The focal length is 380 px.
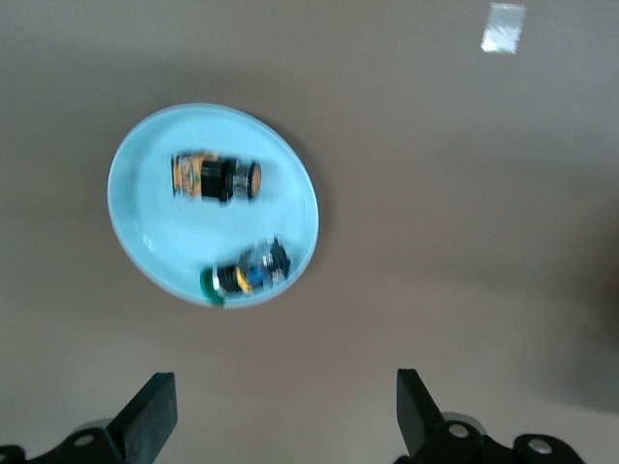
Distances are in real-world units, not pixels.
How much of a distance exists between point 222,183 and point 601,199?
31.6 centimetres

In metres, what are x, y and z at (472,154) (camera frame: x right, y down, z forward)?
(0.131, -0.067, 0.305)

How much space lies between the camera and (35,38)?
11.47 inches

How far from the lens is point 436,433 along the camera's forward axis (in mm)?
103

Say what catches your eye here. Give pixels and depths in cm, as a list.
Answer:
- dish (144, 184): 33.5 cm
- green-capped switch (243, 275): 32.7 cm
- orange switch (215, 177): 29.5 cm

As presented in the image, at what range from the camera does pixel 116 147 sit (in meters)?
0.324

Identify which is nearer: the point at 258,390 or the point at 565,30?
the point at 565,30

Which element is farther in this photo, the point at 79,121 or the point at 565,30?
the point at 79,121

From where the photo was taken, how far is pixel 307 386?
427 mm

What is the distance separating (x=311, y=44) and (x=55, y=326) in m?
0.401

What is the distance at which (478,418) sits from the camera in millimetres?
430

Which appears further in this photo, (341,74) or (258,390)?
(258,390)

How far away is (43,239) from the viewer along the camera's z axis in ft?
1.209

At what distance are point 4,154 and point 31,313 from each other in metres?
0.180

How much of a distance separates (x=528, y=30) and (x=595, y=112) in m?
0.084

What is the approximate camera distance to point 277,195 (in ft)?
1.082

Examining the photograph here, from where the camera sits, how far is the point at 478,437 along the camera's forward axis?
10.1cm

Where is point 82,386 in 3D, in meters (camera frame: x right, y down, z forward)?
(-0.280, 0.183, 0.452)
